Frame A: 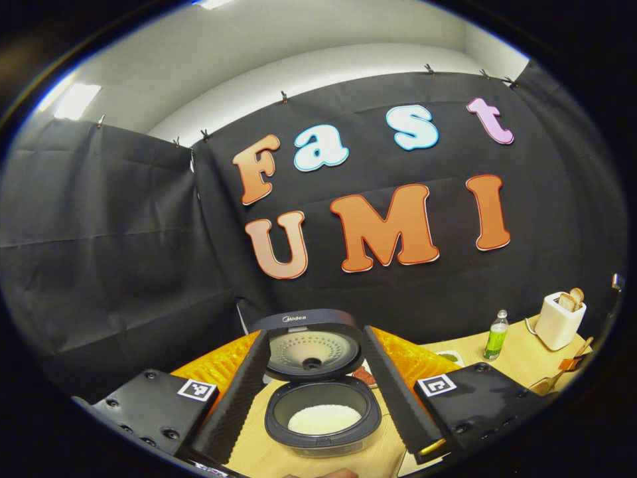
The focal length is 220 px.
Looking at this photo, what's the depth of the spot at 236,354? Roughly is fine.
Close to 0.10 m.
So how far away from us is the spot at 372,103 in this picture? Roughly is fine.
Its depth is about 0.73 m.
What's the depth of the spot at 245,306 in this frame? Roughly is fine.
It's about 1.09 m away.
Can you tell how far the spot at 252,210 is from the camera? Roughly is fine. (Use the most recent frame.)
The camera is 0.98 m from the spot at 252,210.
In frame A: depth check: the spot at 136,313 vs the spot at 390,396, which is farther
The more distant is the spot at 136,313.
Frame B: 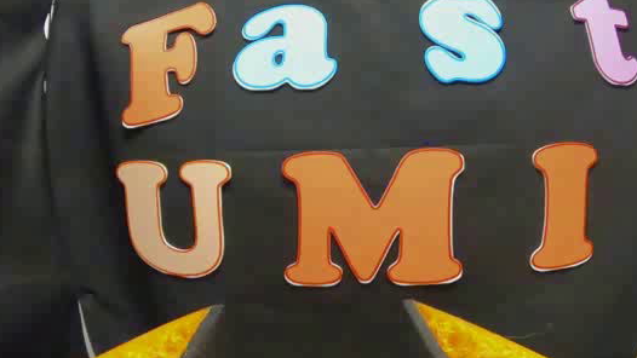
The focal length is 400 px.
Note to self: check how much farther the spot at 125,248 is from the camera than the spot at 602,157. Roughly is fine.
It's 0.25 m deeper.
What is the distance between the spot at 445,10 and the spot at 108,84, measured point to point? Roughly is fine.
About 0.91 m, straight-line.
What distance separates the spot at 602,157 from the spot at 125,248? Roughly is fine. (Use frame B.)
1.21 m or so.
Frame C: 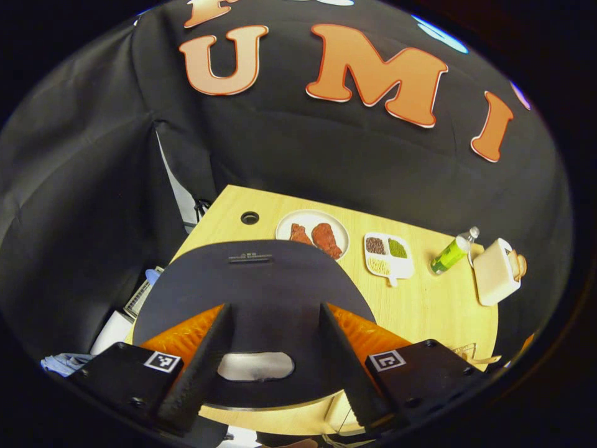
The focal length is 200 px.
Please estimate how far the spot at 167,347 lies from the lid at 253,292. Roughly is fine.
Around 0.10 m.
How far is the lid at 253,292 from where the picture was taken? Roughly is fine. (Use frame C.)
0.16 m from the camera.
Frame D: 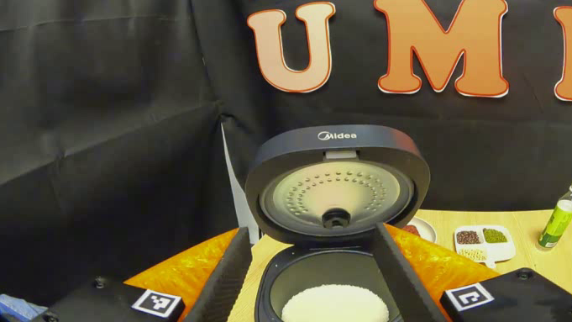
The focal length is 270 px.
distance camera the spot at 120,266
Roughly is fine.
Depth: 0.70 m.
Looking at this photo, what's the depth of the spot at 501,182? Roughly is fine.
The depth is 0.61 m.
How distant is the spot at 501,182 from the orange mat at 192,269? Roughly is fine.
approx 0.85 m
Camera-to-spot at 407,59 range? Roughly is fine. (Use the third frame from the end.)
That's 0.78 m.
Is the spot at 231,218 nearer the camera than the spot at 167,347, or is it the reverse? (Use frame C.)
It looks like the spot at 167,347 is nearer.
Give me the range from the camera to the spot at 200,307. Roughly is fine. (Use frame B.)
0.84 m from the camera.
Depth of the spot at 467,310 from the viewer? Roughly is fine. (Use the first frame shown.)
Depth: 0.64 m.
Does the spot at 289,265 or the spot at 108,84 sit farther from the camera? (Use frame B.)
It would be the spot at 108,84.
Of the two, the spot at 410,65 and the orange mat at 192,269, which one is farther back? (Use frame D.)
The spot at 410,65, it's more distant.
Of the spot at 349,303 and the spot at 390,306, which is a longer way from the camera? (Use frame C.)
The spot at 390,306, it's more distant.
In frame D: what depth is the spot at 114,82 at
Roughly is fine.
It's 0.66 m away.
